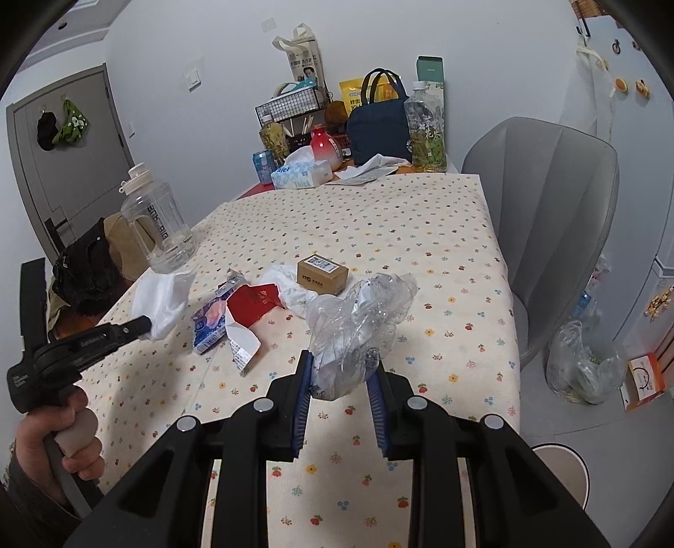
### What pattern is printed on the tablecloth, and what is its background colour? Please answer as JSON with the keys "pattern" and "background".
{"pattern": "small multicoloured floral motifs", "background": "cream"}

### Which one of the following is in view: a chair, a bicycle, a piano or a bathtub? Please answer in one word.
Chair

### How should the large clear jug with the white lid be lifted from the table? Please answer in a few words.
Upright, by its handle.

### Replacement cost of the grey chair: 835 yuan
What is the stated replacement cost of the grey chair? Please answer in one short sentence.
The stated replacement cost is 835 yuan.

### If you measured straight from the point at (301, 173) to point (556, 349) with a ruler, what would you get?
about 103.8 cm

